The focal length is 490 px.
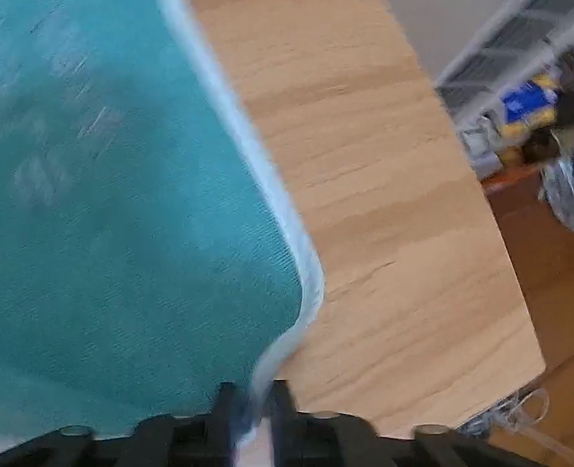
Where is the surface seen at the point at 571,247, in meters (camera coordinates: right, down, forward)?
(0.911, 0.024, 1.376)

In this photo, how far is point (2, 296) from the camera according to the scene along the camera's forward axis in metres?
0.158

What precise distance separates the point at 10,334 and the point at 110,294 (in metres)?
0.040

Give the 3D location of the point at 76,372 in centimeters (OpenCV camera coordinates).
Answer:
(-7.1, 4.6, 15.0)

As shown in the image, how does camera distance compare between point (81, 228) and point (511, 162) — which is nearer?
point (81, 228)

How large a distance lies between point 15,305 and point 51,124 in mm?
73

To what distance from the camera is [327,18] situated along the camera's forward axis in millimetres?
237

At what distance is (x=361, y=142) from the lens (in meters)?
0.224

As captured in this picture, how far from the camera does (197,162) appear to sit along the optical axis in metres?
0.187

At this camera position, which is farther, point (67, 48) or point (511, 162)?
point (511, 162)

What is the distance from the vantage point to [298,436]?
0.095 meters

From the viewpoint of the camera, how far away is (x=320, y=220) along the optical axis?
0.687ft

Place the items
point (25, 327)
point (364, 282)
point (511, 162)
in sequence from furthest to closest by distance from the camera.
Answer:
1. point (511, 162)
2. point (364, 282)
3. point (25, 327)

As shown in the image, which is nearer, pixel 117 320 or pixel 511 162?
pixel 117 320

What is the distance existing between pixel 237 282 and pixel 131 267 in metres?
0.040

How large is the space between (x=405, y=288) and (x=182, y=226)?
0.333ft

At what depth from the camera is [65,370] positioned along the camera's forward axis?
149 mm

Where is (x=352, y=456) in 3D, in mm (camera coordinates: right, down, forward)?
(12, 38, 78)

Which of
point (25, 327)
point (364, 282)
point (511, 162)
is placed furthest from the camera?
point (511, 162)

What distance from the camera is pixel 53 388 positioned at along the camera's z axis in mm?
144

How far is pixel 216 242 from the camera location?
0.597 feet

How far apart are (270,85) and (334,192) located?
0.057 m

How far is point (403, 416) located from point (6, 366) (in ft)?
0.533
